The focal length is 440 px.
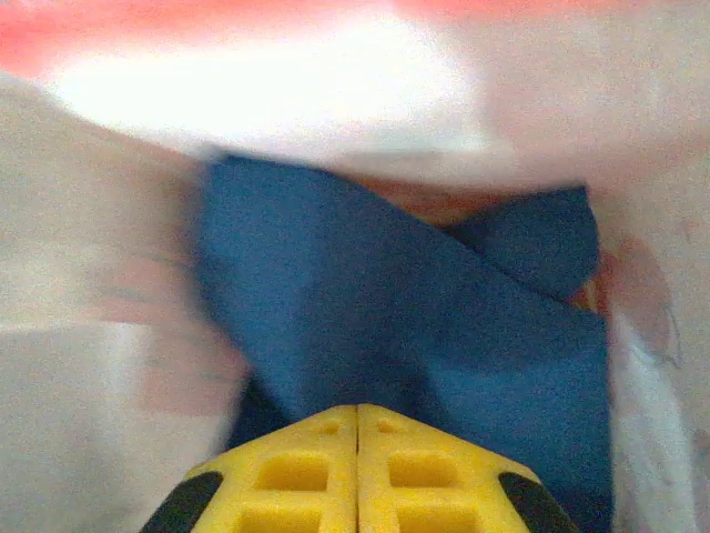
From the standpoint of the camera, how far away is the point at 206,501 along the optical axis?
0.188 feet

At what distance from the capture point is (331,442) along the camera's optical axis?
73mm

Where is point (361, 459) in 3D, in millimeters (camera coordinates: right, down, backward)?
(0, 31, -68)

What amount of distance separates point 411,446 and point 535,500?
0.02 metres

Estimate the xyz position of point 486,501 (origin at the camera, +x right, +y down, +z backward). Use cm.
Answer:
(1.7, 3.2, -5.7)

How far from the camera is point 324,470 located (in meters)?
0.07

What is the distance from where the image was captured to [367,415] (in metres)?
0.08

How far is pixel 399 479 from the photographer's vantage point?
7.2 centimetres

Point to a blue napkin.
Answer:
(422, 322)

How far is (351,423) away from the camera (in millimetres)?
80

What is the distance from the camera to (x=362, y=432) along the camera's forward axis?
0.08 meters

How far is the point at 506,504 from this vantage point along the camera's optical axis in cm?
5.6

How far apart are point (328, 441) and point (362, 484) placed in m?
0.01
